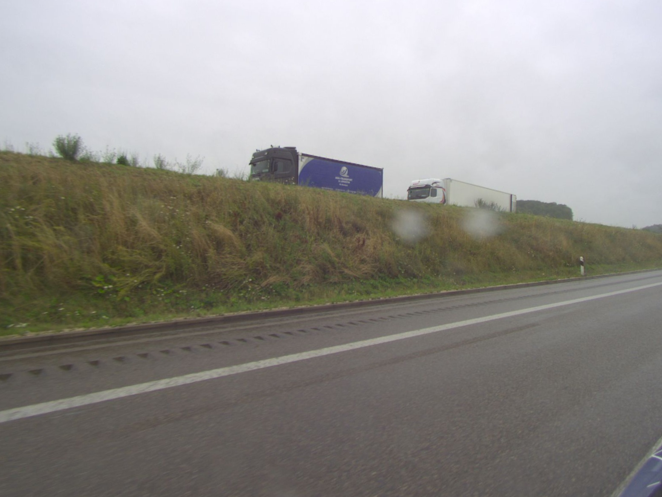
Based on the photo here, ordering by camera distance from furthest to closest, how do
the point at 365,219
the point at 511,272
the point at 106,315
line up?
the point at 511,272 → the point at 365,219 → the point at 106,315

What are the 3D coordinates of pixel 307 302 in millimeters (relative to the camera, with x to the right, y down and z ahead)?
(-620, 1339, 10885)

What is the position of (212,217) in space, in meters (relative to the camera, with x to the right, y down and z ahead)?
(-3.76, -0.94, 13.31)

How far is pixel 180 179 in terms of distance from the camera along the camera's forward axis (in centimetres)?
1627

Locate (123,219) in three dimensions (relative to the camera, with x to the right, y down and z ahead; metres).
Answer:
(-5.70, -0.77, 11.53)

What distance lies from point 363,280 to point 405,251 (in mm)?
3789

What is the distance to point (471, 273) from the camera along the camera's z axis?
20.2 metres

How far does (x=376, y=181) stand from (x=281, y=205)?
15.2 meters

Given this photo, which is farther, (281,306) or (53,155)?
(53,155)

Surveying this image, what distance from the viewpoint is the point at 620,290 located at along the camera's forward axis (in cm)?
1515

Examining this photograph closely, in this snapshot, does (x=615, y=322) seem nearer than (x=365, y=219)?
Yes

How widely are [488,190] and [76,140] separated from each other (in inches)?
1481

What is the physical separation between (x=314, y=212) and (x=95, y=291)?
911 centimetres

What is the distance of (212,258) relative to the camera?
11.8 metres

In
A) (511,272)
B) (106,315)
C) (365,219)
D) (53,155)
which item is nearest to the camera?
(106,315)

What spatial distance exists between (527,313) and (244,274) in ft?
24.3

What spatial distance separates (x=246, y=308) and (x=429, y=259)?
11.6 metres

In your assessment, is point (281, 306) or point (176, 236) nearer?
point (281, 306)

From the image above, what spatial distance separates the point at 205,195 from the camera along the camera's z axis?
1467 centimetres

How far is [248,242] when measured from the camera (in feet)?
44.0

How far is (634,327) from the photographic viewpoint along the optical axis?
7867mm

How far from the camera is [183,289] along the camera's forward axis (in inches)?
434

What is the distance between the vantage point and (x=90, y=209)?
11.4m
